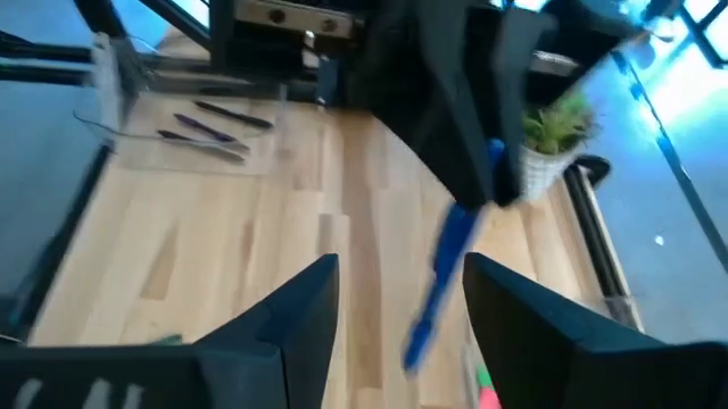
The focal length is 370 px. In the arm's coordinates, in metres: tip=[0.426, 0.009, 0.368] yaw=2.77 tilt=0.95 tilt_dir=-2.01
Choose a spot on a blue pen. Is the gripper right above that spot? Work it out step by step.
Blue pen: at (461, 219)
Spot straight below the gripper: (346, 405)
Offset right in the picture ~ 0.026 m
Offset up in the picture ~ 0.029 m
Picture right, in the arm's axes = (cos(yaw), sin(yaw)) = (cos(2.77), sin(2.77)) = (-0.932, 0.363)
Picture up, in the arm's axes = (-sin(yaw), cos(yaw)) = (-0.363, -0.932)
Move = offset right * picture right + offset up * picture up = 0.026 * (-0.932, 0.363) + 0.029 * (-0.363, -0.932) = (-0.035, -0.018) m
Goal = tip + move = (0.426, 0.009) + (-0.035, -0.018) = (0.391, -0.009) m
Distance to move = sqrt((-0.035)**2 + (-0.018)**2) = 0.039 m
Lined up (within 0.02 m)? 0.039 >= 0.02, so no
